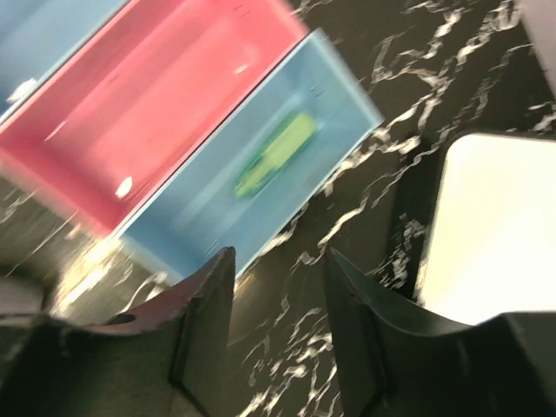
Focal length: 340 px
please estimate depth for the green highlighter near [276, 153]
roughly 269 millimeters
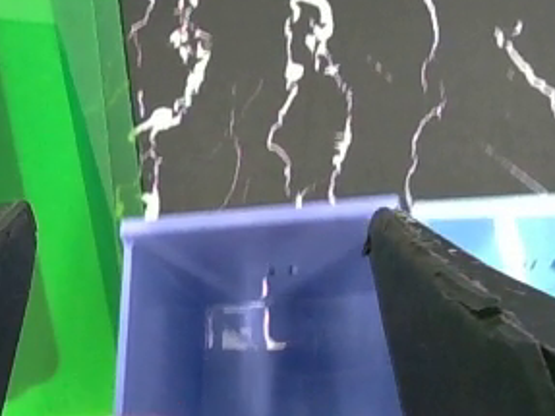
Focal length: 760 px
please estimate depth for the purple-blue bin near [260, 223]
roughly 194 millimeters
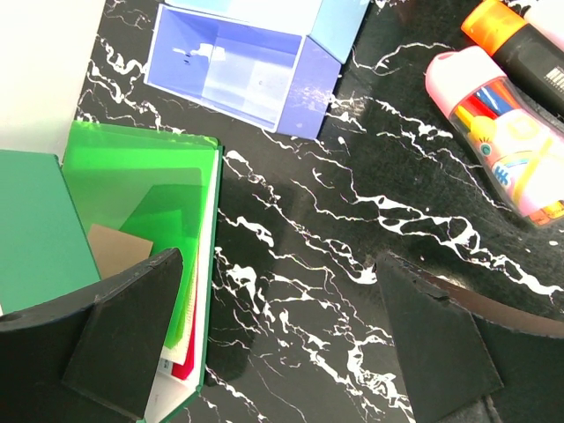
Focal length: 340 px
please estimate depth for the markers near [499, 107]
roughly 214 millimeters
